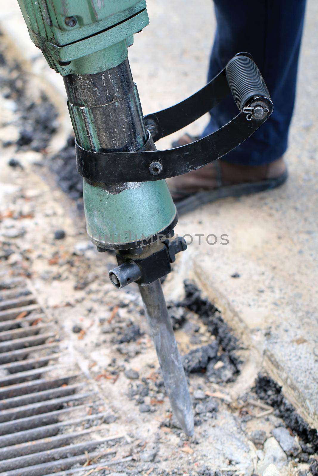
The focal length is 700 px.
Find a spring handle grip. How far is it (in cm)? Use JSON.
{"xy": [245, 81], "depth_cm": 78.0}
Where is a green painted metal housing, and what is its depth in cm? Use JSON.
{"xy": [128, 213], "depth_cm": 82.1}
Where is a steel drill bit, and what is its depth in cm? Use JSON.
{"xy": [167, 353], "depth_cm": 95.4}
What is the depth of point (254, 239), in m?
1.27
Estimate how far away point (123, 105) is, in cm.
79.0
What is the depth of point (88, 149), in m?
0.81
